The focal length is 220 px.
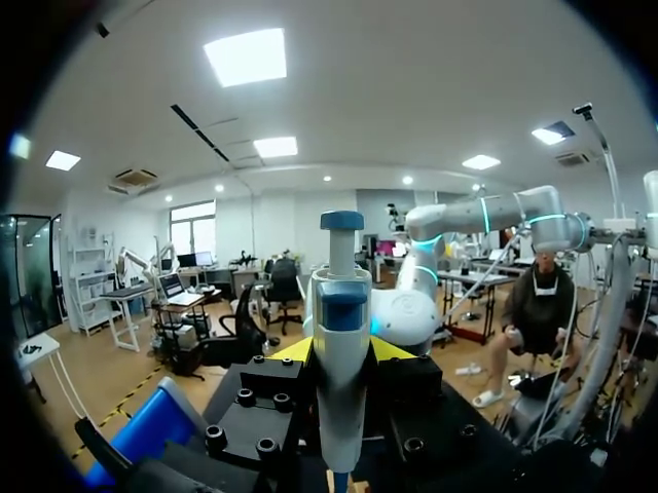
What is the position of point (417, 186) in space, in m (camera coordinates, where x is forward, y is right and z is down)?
(5.296, 2.053, -1.864)

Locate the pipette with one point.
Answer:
(341, 309)

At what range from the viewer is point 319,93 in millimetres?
1694

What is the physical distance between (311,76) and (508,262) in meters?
3.574

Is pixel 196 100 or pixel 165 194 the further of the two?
pixel 165 194

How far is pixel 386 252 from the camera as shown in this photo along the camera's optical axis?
549.4 cm

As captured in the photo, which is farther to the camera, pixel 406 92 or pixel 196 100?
pixel 406 92

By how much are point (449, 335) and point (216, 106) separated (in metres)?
3.515

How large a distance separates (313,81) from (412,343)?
210.8 centimetres

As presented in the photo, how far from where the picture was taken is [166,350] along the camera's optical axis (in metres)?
1.685

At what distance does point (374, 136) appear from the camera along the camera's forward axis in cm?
273.6

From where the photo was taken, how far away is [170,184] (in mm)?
3174

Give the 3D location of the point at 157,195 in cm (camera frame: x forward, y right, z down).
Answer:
(337.1, -395.7, -133.7)

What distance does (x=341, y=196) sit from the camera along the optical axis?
17.585 feet

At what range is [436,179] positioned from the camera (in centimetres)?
453.0

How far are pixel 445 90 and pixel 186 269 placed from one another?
615.8cm

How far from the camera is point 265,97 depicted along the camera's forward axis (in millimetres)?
1605

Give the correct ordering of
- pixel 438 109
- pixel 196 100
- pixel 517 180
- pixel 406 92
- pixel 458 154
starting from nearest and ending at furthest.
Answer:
pixel 196 100, pixel 406 92, pixel 438 109, pixel 458 154, pixel 517 180
